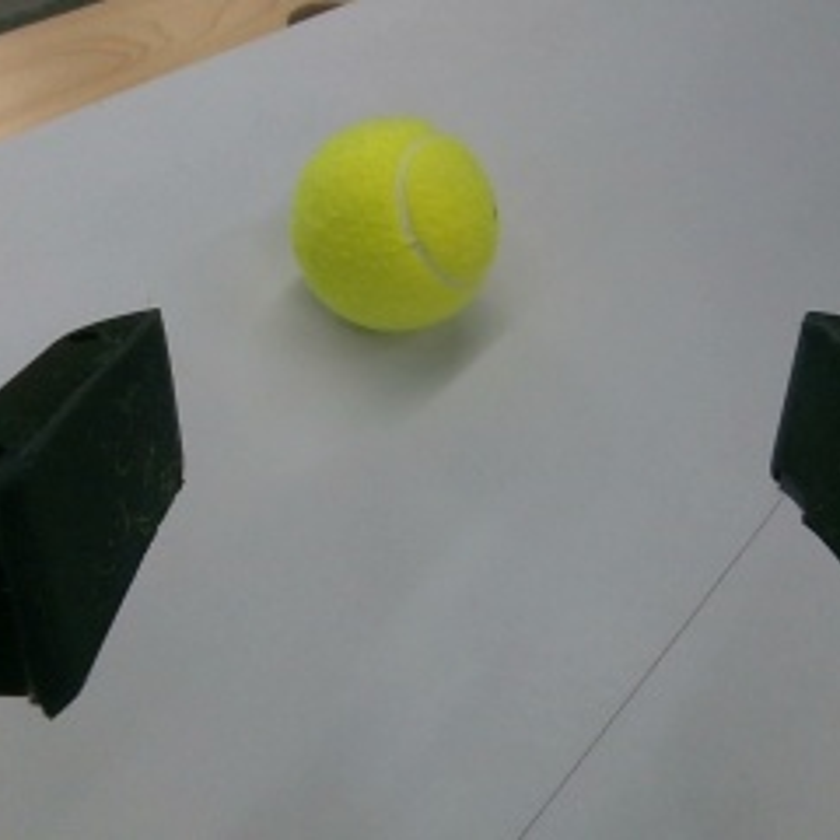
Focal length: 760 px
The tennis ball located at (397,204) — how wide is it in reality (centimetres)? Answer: Around 6.1 centimetres
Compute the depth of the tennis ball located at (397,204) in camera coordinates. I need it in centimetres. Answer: Around 21.4 centimetres
